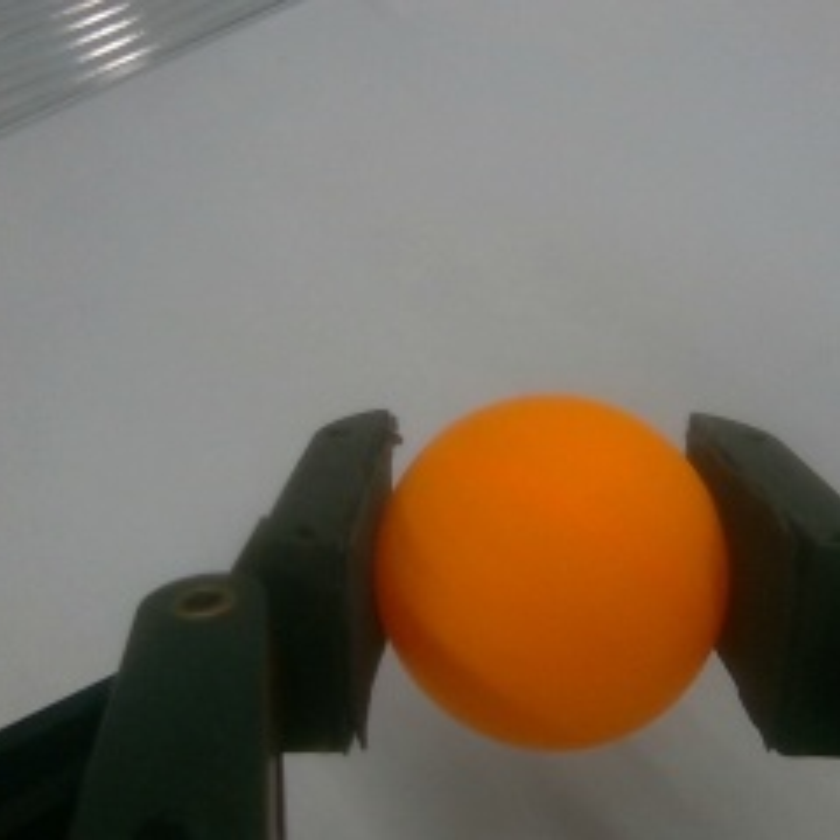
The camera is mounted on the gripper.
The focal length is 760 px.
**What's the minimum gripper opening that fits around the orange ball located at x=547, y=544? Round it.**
approximately 0.04 metres

